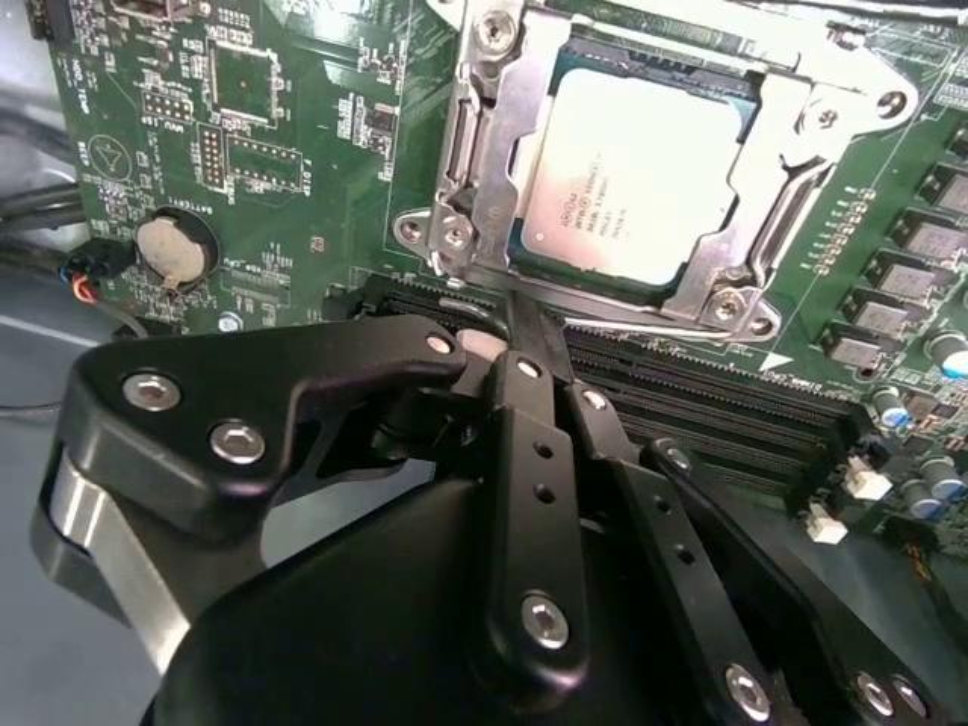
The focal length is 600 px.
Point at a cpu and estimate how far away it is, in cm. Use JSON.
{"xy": [643, 168], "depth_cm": 13.1}
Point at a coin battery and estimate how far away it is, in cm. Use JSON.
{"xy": [171, 250], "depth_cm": 16.8}
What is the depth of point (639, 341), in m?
0.166
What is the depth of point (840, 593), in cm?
17.6
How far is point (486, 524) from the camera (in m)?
0.078
